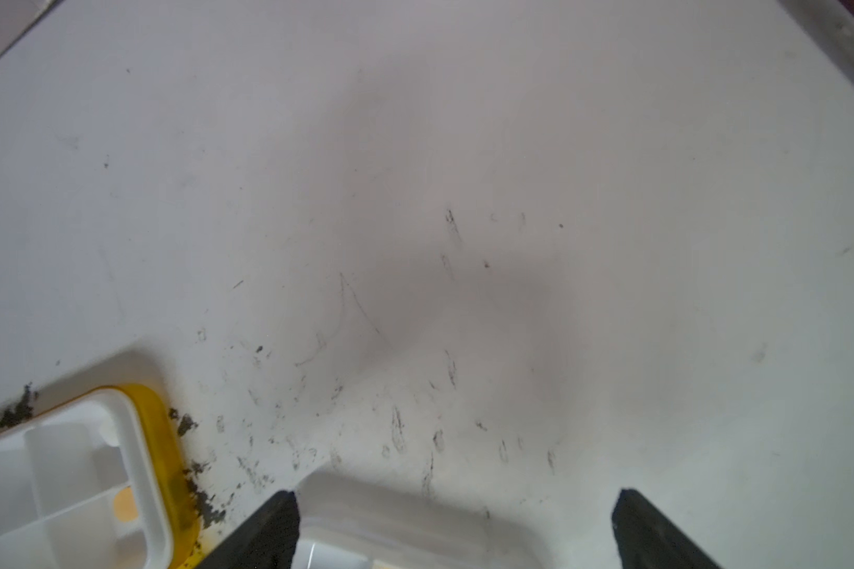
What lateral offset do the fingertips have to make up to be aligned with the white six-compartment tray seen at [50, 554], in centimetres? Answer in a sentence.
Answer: The left-right offset of the white six-compartment tray seen at [50, 554] with respect to the end effector is 14.2 cm to the left.
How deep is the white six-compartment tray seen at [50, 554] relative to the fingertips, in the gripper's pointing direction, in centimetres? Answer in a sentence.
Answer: In the gripper's forward direction, the gap from the tips to the white six-compartment tray seen at [50, 554] measures 1.0 cm.
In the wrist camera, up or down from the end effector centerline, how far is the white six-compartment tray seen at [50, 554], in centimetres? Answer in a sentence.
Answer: The gripper's vertical error to the white six-compartment tray seen at [50, 554], expressed in its own frame, is 3.8 cm down.
